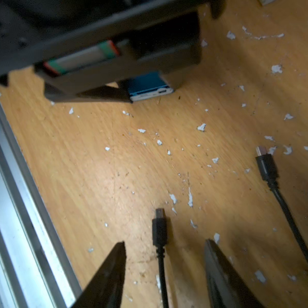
[request] Report the distance the black plug seen at [158, 229] lies ahead of the fingertips along the gripper's heading. No need to be exact.
[reply] 31 millimeters
[request] How far do I need to slide sideways to line up with the black plug seen at [158, 229]? No need to be exact.
[reply] 2 millimeters to the left
